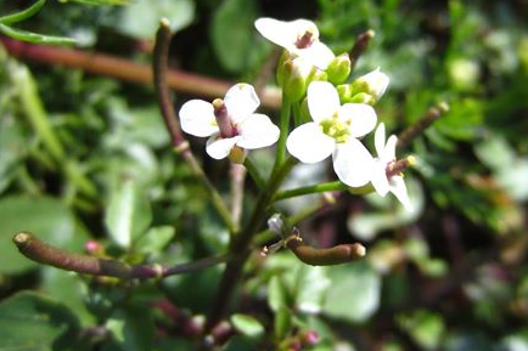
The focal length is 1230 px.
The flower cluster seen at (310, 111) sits 6.5 cm from the camera.
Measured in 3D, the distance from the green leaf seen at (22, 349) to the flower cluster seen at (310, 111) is 2.6 cm.
